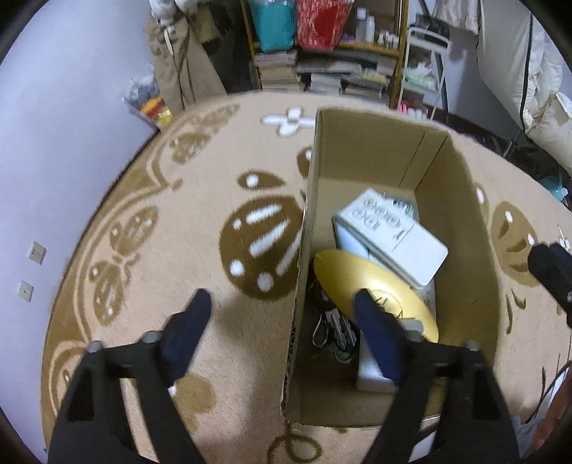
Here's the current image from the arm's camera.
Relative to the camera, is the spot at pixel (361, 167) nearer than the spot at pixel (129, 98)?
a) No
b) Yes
b) Yes
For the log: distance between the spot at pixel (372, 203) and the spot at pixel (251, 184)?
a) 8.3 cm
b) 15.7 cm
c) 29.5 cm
b) 15.7 cm
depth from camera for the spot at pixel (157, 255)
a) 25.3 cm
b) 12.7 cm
a) 25.3 cm
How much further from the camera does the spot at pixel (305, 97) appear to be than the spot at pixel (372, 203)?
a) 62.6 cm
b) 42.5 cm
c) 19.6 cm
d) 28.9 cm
c) 19.6 cm
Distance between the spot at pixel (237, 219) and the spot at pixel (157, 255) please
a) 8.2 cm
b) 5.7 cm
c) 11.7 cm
c) 11.7 cm
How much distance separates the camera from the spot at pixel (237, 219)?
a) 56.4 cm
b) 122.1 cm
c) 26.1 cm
c) 26.1 cm
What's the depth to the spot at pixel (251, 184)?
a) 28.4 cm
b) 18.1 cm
a) 28.4 cm
